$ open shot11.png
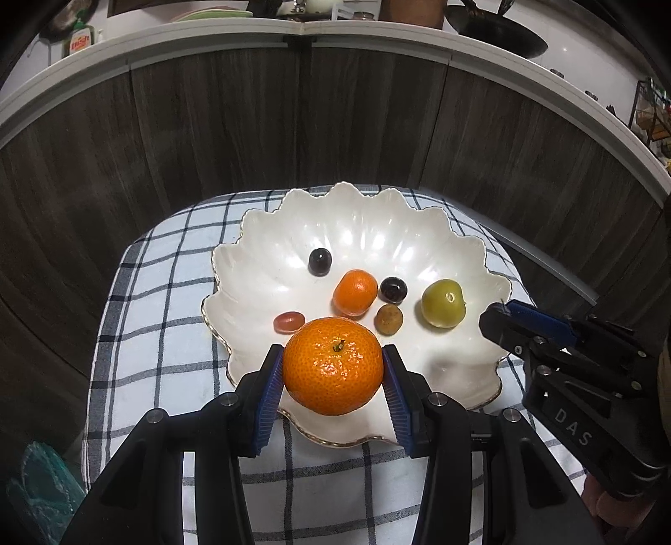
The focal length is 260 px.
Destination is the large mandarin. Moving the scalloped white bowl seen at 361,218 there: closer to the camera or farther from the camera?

closer

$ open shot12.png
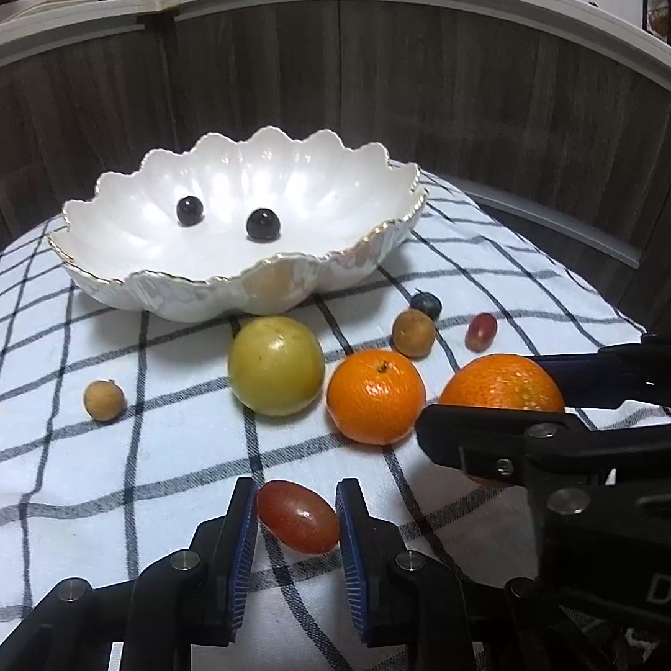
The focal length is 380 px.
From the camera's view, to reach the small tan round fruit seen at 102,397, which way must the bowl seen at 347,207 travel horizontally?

left

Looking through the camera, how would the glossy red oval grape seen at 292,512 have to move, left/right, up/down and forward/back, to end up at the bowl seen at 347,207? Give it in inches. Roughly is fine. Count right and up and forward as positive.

2, 8, 8

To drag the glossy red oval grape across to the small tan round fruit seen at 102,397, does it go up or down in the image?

up

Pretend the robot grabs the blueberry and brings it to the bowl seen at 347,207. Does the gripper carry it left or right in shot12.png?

right

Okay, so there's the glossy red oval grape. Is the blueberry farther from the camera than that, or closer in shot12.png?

farther

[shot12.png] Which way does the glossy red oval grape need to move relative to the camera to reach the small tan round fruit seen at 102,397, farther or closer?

farther

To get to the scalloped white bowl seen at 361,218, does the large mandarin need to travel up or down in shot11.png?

up

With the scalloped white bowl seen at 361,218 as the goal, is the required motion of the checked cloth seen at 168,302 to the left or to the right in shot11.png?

right

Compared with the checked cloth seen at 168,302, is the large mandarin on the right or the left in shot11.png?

right

